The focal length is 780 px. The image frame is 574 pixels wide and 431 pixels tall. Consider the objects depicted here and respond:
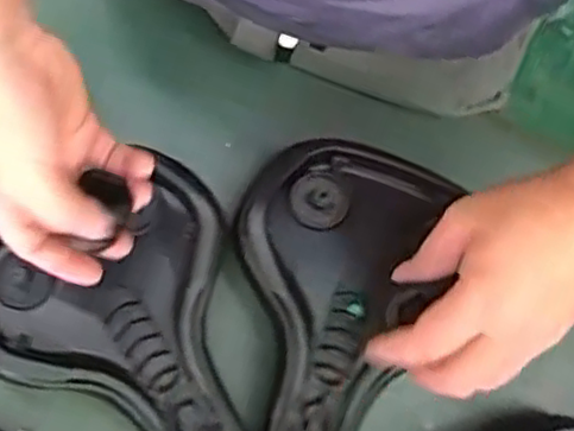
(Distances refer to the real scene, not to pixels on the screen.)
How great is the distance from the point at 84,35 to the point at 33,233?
0.827 ft

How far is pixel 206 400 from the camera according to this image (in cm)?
55.1

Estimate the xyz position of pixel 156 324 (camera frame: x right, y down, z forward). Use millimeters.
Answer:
(-91, 74, 545)

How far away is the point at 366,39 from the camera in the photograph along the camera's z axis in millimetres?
548

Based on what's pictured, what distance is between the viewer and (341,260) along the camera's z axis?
1.890ft

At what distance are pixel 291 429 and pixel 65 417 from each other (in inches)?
6.31

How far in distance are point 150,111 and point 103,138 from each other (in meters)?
0.199

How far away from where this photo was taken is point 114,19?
0.633m

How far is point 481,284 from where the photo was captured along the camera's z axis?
1.444 ft

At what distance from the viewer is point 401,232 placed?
0.586 m

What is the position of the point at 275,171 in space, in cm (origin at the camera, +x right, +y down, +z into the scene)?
(-1.0, -3.3, 56.3)

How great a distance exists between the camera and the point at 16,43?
1.262ft

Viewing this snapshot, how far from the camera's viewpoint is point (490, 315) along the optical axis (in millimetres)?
442

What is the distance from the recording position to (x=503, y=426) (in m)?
0.618

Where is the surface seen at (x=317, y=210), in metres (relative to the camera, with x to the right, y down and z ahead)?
(0.020, -0.005, 0.574)
